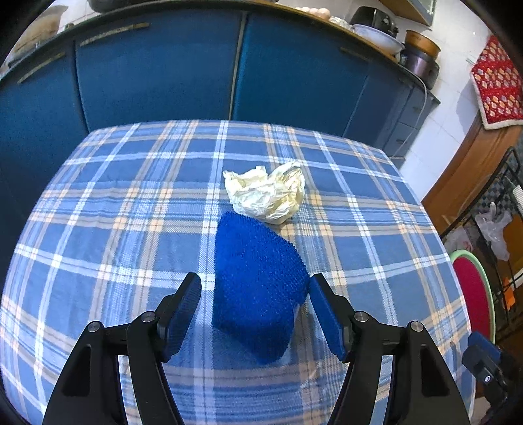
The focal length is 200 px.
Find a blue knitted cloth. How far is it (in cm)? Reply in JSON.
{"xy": [251, 256], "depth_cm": 11.6}
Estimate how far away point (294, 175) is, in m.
0.151
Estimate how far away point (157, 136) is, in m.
0.247
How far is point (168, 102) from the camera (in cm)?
38.1
